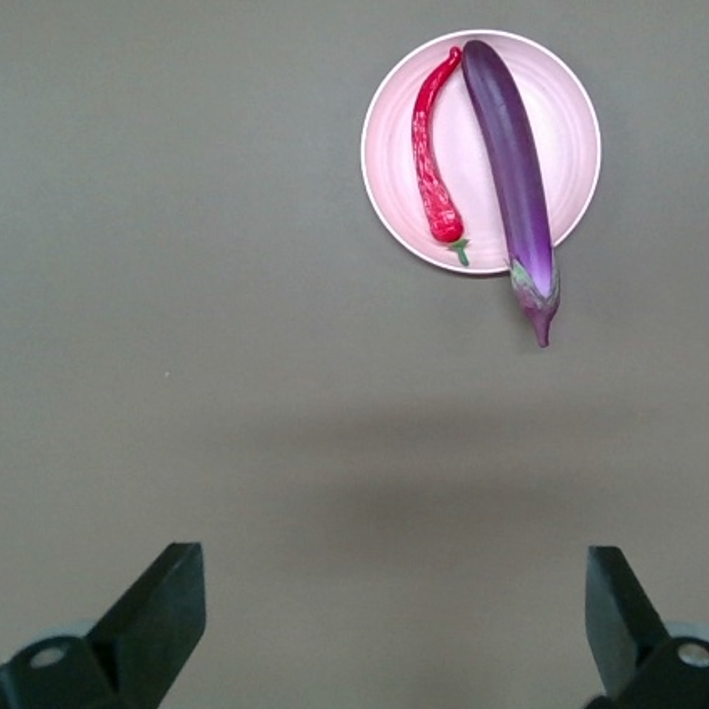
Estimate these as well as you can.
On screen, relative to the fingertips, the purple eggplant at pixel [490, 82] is higher.
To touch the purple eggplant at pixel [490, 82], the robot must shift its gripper 5.1 cm right, 21.2 cm up and 36.0 cm forward.
